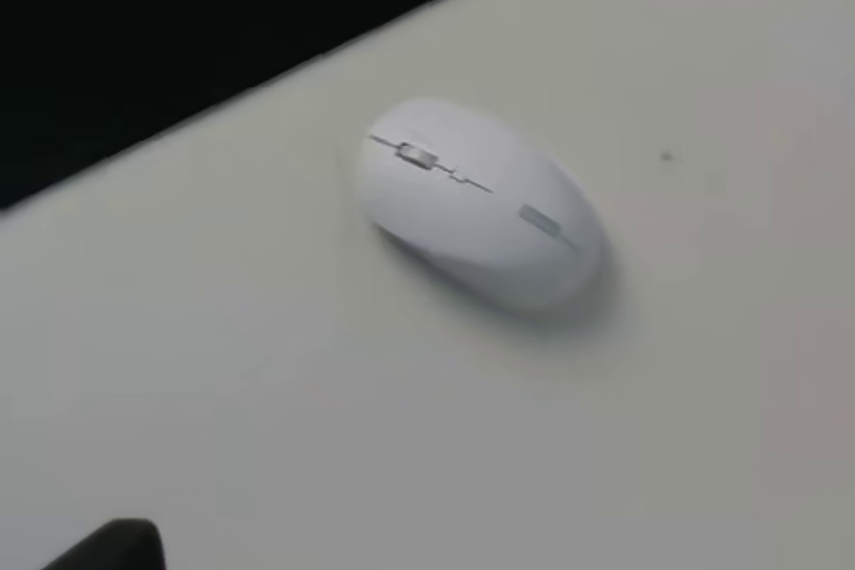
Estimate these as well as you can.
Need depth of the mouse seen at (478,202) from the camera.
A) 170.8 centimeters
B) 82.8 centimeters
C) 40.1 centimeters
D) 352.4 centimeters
C
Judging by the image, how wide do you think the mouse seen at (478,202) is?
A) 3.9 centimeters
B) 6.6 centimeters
B
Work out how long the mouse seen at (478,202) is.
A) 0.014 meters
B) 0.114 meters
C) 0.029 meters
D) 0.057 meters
B
